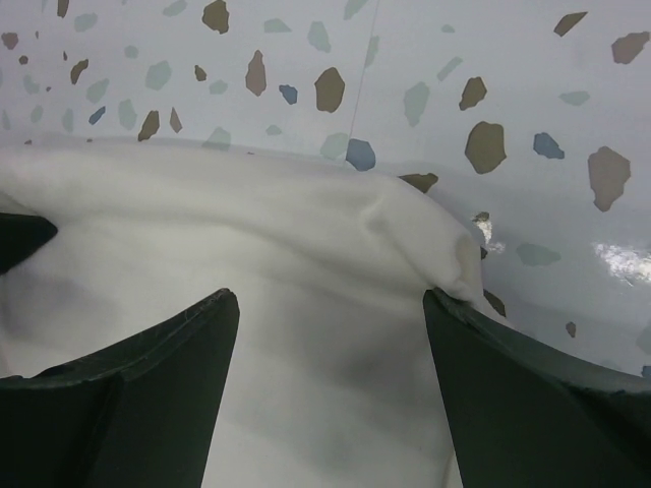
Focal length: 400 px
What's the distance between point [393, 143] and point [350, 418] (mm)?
113 mm

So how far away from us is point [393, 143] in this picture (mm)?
163 mm

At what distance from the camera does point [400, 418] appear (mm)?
157 mm

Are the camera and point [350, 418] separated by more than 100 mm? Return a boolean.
true

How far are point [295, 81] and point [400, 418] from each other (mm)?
151 mm

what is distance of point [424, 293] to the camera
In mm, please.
149 mm

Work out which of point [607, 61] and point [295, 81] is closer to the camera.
point [607, 61]

